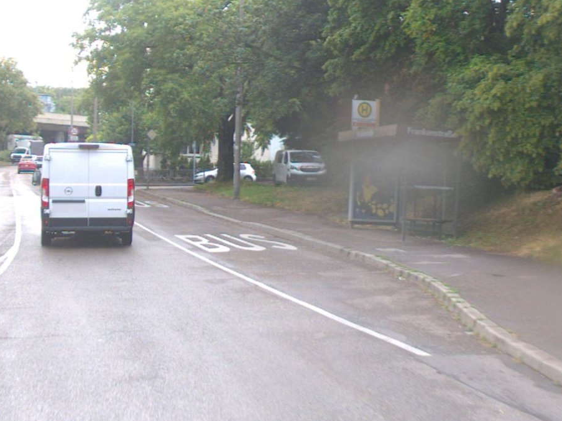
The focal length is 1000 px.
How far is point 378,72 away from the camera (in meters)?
32.8

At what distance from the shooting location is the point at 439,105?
86.9 feet

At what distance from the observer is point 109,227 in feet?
71.0

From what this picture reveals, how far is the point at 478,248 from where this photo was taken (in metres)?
20.7

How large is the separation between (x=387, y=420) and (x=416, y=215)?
62.7 ft

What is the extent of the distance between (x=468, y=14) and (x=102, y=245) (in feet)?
37.6

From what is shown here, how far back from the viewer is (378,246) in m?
21.0

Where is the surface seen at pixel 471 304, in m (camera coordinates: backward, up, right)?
(-12.06, -1.09, 2.30)

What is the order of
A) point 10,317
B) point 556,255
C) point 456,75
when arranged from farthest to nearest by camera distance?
1. point 456,75
2. point 556,255
3. point 10,317

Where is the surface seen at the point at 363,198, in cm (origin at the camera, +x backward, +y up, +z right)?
(-2692, 30, 222)

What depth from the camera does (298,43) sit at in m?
38.4

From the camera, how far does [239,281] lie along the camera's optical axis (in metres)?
15.9

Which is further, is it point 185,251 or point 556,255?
point 185,251

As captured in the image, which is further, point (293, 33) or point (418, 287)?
point (293, 33)

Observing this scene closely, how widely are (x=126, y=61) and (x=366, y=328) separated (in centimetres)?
4076

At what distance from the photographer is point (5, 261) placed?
19225mm

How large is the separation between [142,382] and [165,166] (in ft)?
205

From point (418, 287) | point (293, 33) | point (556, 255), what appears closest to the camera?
point (418, 287)

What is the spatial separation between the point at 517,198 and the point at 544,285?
10.7m

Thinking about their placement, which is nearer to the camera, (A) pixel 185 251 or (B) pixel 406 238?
(A) pixel 185 251

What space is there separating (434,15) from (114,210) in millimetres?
10117

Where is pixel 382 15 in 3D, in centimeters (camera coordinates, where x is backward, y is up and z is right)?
(-2787, 519, 283)

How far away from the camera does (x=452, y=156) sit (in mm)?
25881
